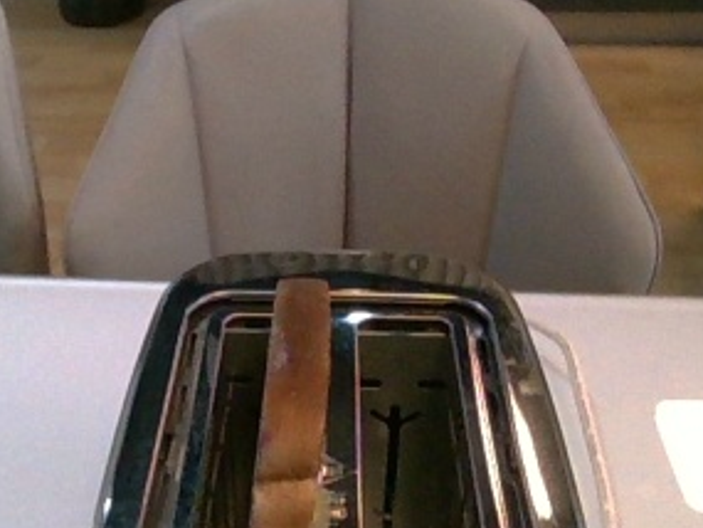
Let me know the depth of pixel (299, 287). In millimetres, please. Approx. 340 millimetres.
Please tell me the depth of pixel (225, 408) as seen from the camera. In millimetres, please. Approx. 382 millimetres.
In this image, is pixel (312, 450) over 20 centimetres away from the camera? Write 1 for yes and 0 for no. 1
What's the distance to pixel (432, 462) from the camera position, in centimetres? Approx. 42.2 centimetres.
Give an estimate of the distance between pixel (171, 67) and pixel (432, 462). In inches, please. Approx. 21.1 inches.
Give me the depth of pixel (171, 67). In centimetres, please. Approx. 85.2 centimetres.
